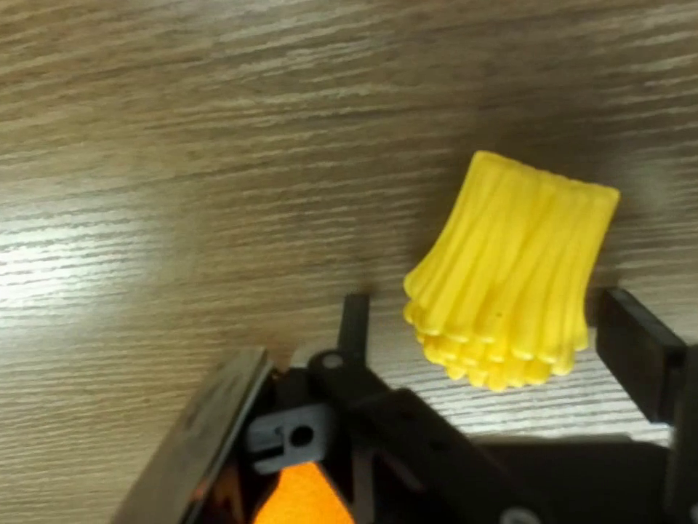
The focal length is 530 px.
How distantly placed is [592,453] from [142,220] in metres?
0.157

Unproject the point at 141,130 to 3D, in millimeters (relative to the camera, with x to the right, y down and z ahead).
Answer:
(-64, -41, 174)

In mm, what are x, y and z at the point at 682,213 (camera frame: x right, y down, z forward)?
(99, -14, 151)

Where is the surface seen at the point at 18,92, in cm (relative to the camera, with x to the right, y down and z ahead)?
(-10.2, -5.3, 17.7)

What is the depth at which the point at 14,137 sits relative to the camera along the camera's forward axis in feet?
0.603

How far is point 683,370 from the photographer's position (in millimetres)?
117

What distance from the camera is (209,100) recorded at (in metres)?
0.166

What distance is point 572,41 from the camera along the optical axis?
0.452 ft

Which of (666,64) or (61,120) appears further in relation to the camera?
(61,120)

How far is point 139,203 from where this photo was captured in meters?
0.186

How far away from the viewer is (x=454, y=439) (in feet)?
0.283

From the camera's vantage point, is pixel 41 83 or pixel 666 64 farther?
pixel 41 83

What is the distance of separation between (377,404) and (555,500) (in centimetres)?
3.3

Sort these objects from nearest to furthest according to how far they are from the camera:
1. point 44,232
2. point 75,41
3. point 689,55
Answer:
point 689,55, point 75,41, point 44,232

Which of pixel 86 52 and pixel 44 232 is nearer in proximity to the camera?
pixel 86 52

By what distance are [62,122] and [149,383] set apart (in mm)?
101

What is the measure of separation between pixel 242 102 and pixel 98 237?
7.2 centimetres

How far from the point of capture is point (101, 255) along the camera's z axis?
19.5 cm

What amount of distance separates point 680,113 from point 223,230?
14.2 centimetres

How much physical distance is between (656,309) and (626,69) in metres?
0.075

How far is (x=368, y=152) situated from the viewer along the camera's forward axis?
16.1 cm

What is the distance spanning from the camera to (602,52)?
0.452ft

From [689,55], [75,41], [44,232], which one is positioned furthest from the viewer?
[44,232]
